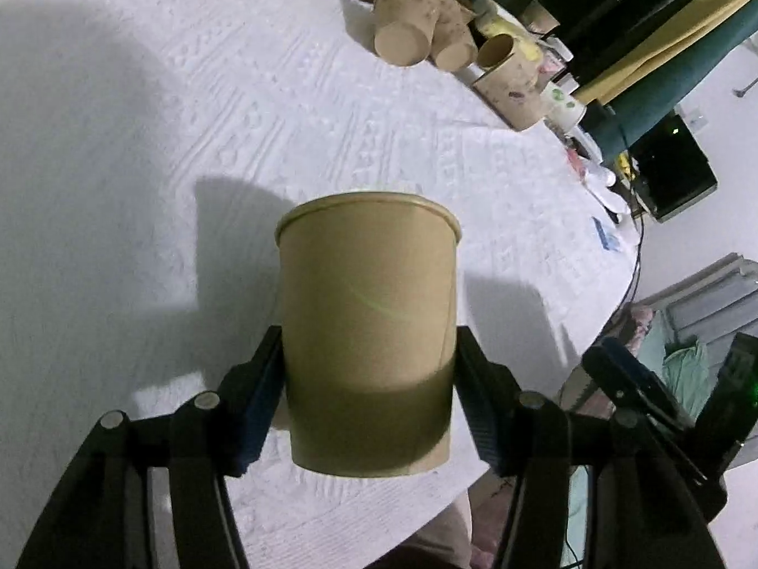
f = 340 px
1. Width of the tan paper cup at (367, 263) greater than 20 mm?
yes
